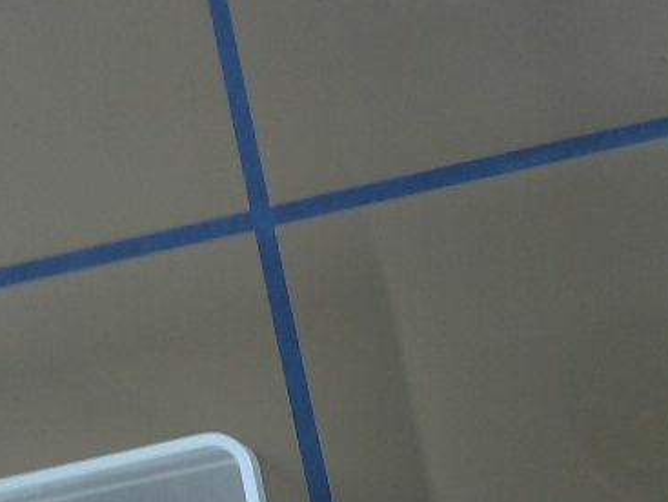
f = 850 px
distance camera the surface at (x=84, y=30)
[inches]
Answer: Depth: 16.6 inches.
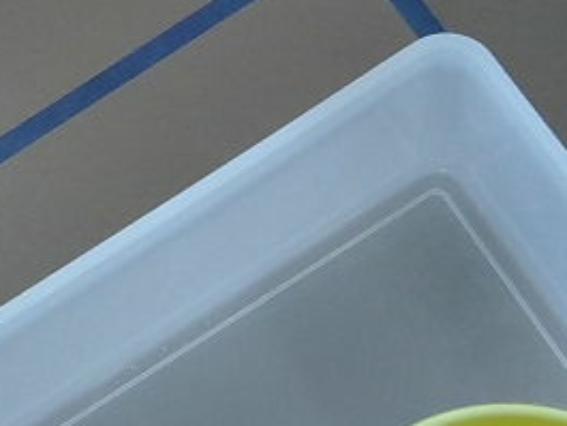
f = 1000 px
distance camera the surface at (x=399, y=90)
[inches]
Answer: Depth: 10.9 inches.
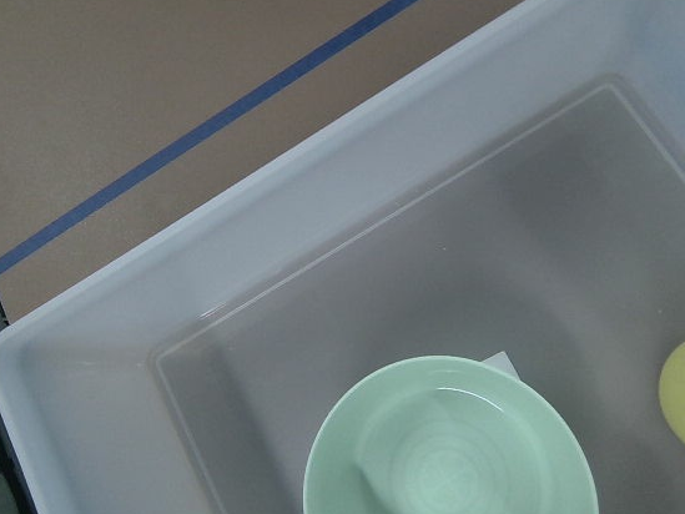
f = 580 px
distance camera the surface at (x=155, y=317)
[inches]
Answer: Depth: 11.5 inches.
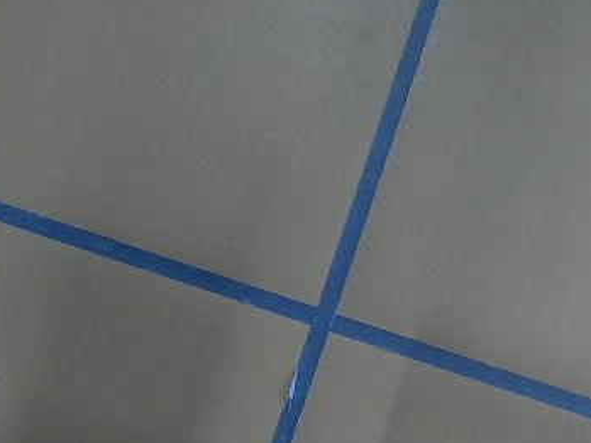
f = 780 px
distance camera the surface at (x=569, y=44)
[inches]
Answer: Depth: 17.4 inches.
